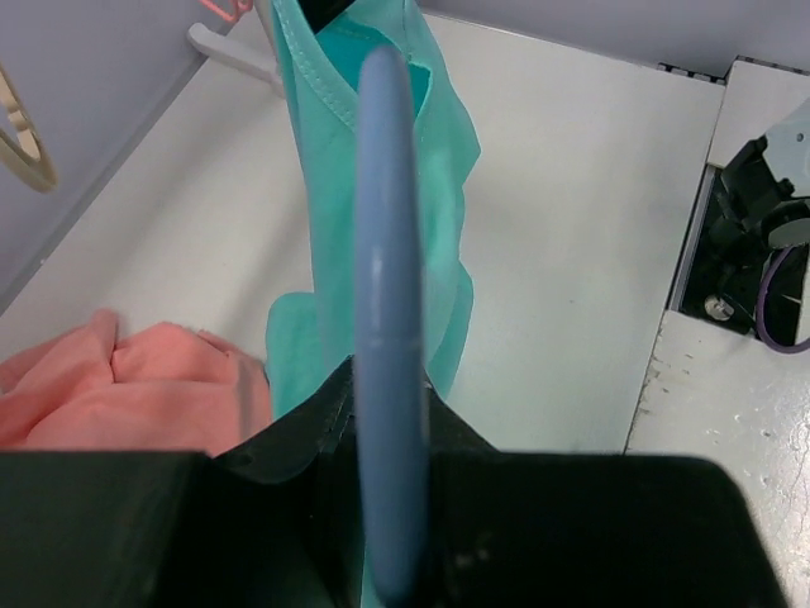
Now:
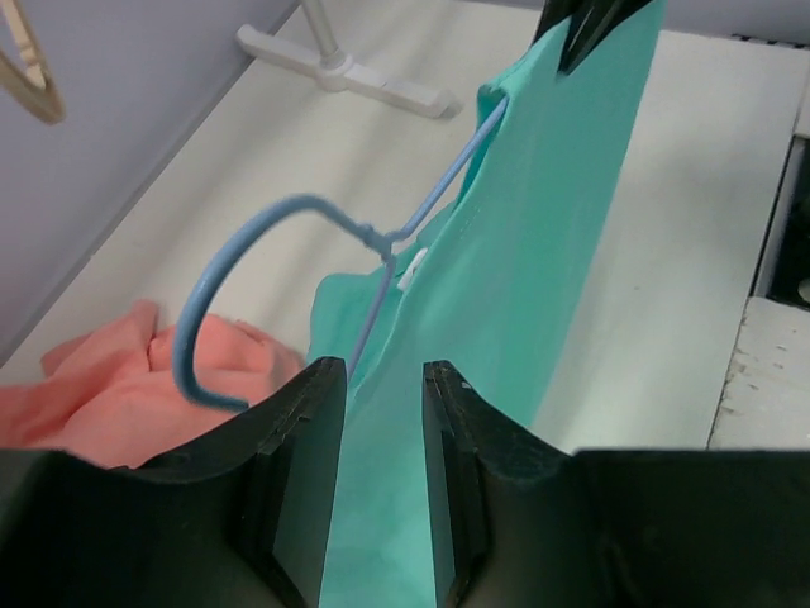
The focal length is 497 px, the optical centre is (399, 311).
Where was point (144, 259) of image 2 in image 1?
[101, 266]
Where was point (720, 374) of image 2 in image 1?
[639, 379]
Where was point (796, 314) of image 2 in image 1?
[702, 326]
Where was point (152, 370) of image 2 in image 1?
[116, 381]
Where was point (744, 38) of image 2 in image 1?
[667, 68]
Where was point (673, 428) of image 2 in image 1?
[599, 428]
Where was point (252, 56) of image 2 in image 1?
[204, 55]
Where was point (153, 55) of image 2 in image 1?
[103, 55]
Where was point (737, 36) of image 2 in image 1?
[661, 64]
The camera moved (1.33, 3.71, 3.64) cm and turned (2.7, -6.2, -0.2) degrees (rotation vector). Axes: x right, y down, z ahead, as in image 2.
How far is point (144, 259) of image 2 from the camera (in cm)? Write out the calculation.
In image 1: (101, 266)
Lens distortion: small
With the camera's turn undone = (101, 266) rotated by (-2.7, 6.2, 0.2) degrees = (171, 291)
Disparity in y = 291 - 259 = 32 px
Pixels from centre = 291 - 311 = -20 px
Depth = (focal length × move down - pixels from centre × move ahead) / disparity = (497 × 3.71 - (-20) × 3.64) / 32 = (1843.87 - (-72.8)) / 32 = 1916.67 / 32 = 59.9 cm
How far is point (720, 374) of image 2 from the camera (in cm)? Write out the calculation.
In image 1: (639, 379)
Lens distortion: small
With the camera's turn undone = (639, 379) rotated by (-2.7, 6.2, 0.2) degrees = (711, 409)
Disparity in y = 409 - 374 = 35 px
Pixels from centre = 409 - 311 = 98 px
Depth = (focal length × move down - pixels from centre × move ahead) / disparity = (497 × 3.71 - 98 × 3.64) / 35 = (1843.87 - 356.72) / 35 = 1487.15 / 35 = 42.5 cm
